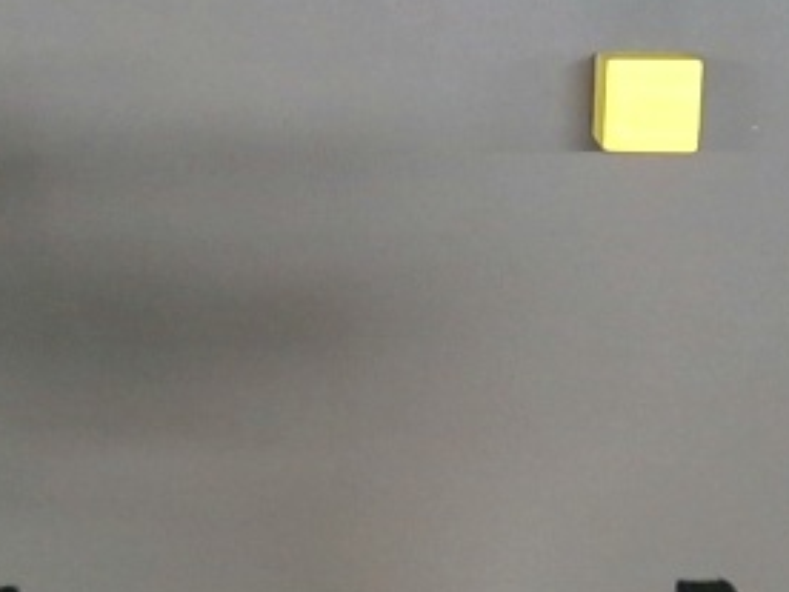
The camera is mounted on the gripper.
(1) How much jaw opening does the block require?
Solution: ~5.6 centimeters.
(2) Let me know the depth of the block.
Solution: ~57.8 centimeters.
